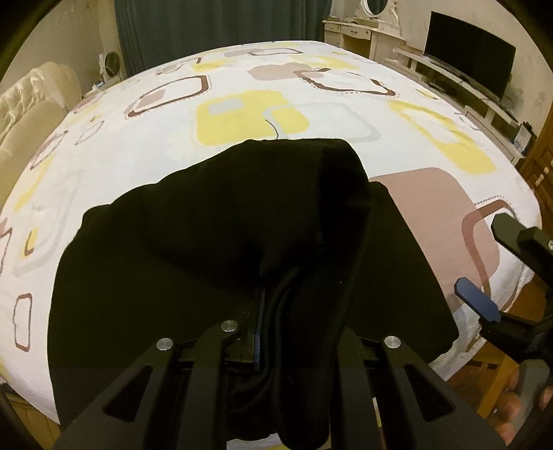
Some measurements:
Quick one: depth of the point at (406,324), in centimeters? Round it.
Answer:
12 centimeters
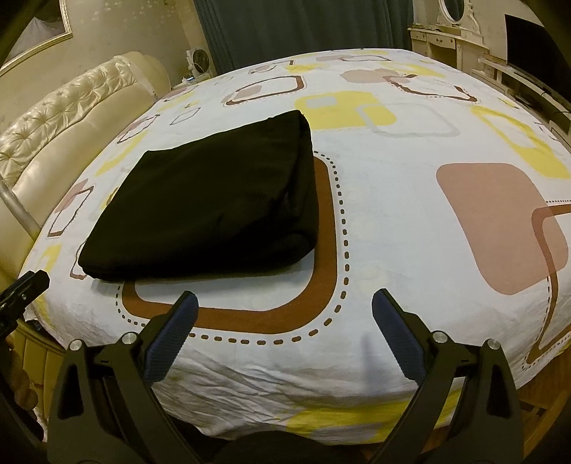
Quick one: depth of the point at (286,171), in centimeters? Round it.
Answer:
18 centimeters
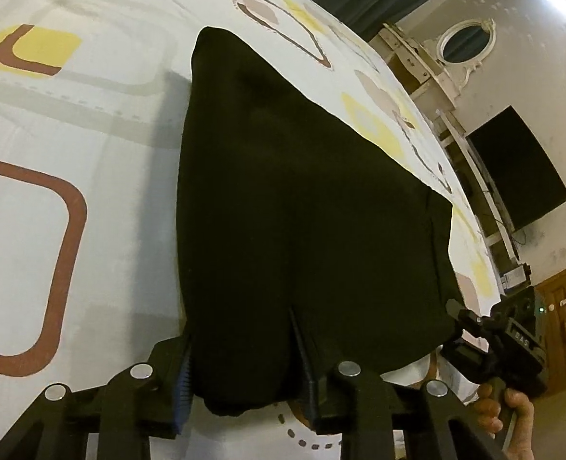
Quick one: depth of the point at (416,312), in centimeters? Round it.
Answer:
20 centimeters
